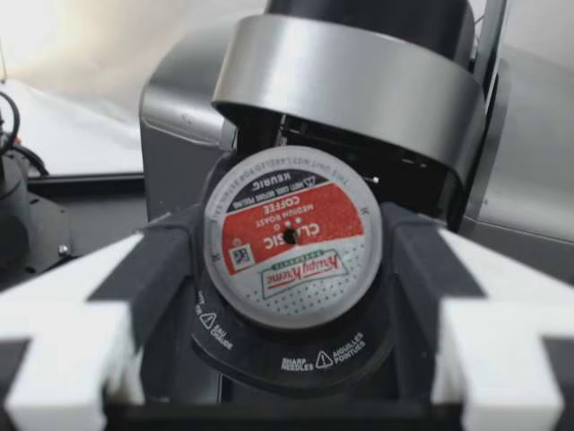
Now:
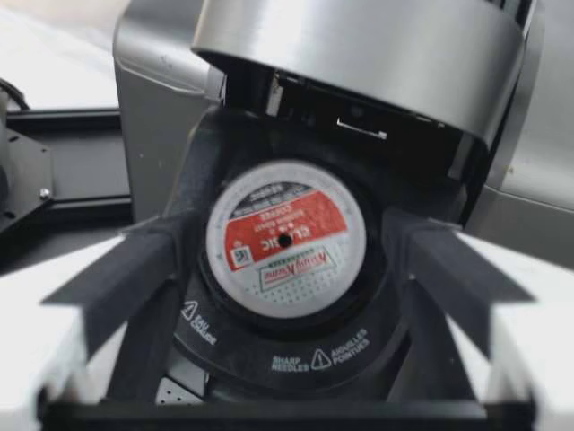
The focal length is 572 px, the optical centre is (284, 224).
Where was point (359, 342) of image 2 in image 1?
[356, 344]
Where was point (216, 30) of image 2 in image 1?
[233, 85]
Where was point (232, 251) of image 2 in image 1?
moved
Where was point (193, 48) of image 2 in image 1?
[212, 102]
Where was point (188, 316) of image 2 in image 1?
[208, 325]
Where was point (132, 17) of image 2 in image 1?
[157, 84]
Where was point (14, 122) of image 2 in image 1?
[35, 186]
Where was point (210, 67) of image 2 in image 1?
[224, 122]
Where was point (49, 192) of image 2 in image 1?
[68, 249]
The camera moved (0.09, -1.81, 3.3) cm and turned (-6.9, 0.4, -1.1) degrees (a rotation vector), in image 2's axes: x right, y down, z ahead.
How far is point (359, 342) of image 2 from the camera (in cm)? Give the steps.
In image 1: (356, 344)
Lens distortion: small
Corrected for the turn = (356, 344) rotated by (6.9, -0.4, 1.1) degrees = (349, 275)
Parallax in y = 275 - 342 = -67 px
Pixels from centre = 275 - 224 = 51 px
Depth = (focal length * move down - pixels from centre * move ahead) / parallax = (572 * (-1.81) - 51 * 3.3) / (-67) = (-1035.32 - 168.3) / (-67) = -1203.62 / (-67) = 18.0 cm
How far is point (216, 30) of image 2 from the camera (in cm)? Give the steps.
In image 1: (233, 85)
Lens distortion: small
Corrected for the turn = (233, 85) rotated by (6.9, -0.4, 1.1) degrees = (230, 8)
Parallax in y = 8 - 30 = -22 px
Pixels from centre = 8 - 224 = -216 px
Depth = (focal length * move down - pixels from centre * move ahead) / parallax = (572 * (-1.81) - (-216) * 3.3) / (-22) = (-1035.32 - (-712.8)) / (-22) = -322.52 / (-22) = 14.7 cm
